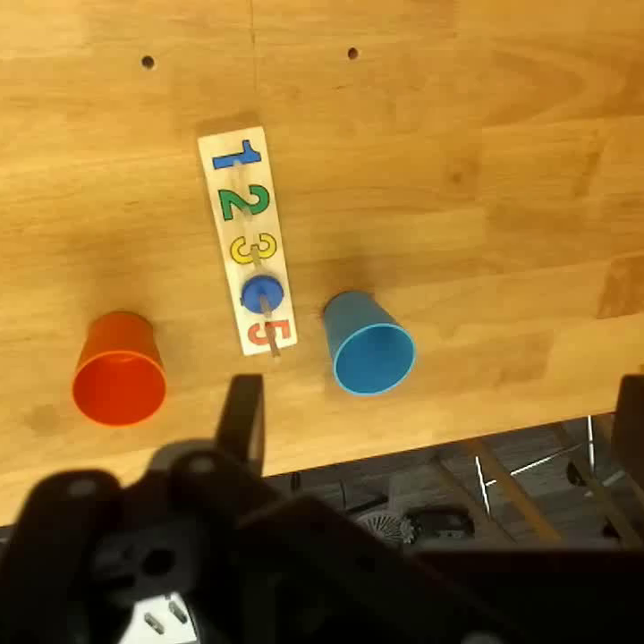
In a photo editor, should I drag the blue disc left or right to bring it horizontally closer to the orange cup at x=120, y=374? Answer in JSON. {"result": "left"}
If the gripper drifted off the orange cup at x=120, y=374 and ended up over the blue cup at x=378, y=368, which way did it drift, right or left? Answer in JSON. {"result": "right"}
Suppose an object were set at the exact midpoint of the blue disc and the blue cup at x=378, y=368. Would it show up left of the blue disc in the image? Answer in JSON. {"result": "no"}
